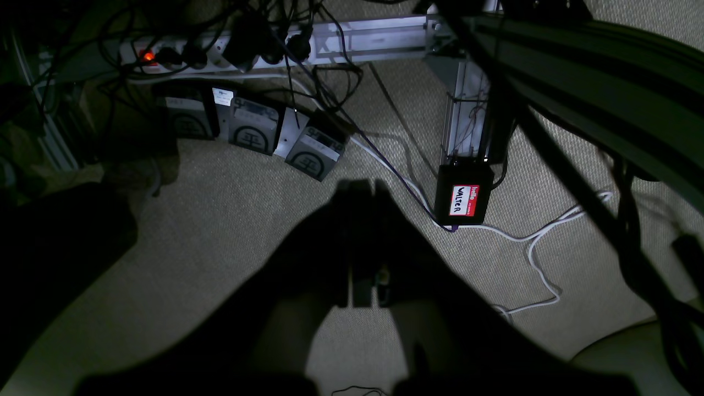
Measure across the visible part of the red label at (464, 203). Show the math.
Physical size ≈ 6.8 cm
Edges: (463, 216), (466, 184)
Apparent size = √((466 - 463)² + (216 - 184)²) = 32 px
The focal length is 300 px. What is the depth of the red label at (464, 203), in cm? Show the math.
Distance = focal length · physical size / apparent size = 300 · 6.8 / 32 = 63.8 cm
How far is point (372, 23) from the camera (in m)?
0.461
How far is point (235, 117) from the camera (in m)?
0.579
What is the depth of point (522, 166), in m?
0.662
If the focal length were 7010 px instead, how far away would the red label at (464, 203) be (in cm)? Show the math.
Distance = focal length · physical size / apparent size = 7010 · 6.8 / 32 = 1489.6 cm
